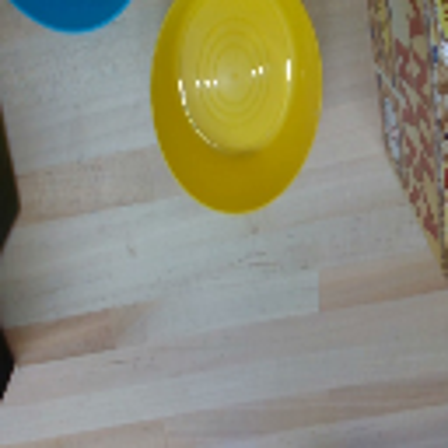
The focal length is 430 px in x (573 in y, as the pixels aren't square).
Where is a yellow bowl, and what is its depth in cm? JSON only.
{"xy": [236, 85], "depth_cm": 32.9}
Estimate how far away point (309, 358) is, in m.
0.427
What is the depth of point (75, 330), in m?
0.415
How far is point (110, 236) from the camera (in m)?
0.378
